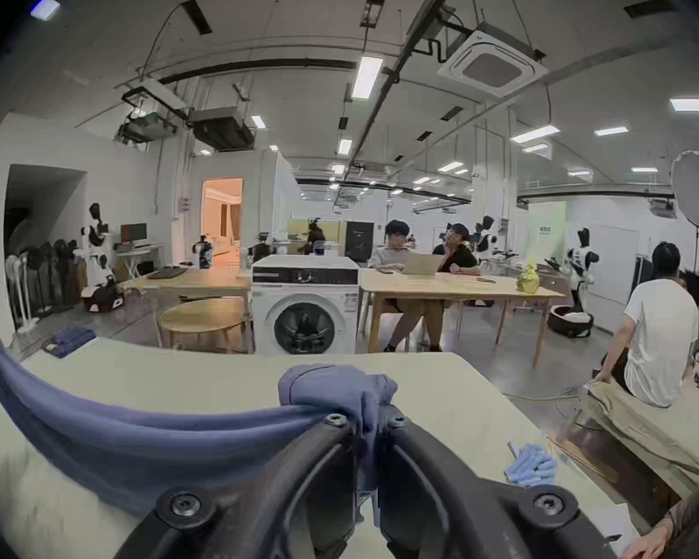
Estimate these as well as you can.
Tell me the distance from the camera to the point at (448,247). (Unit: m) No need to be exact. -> 2.2
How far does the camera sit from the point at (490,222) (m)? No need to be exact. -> 3.6
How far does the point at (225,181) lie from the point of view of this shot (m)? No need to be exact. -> 5.5
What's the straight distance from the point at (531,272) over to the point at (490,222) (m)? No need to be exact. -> 2.5
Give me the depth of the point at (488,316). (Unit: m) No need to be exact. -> 3.3
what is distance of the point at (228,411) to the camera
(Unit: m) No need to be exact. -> 0.5
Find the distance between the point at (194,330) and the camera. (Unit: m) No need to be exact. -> 1.3
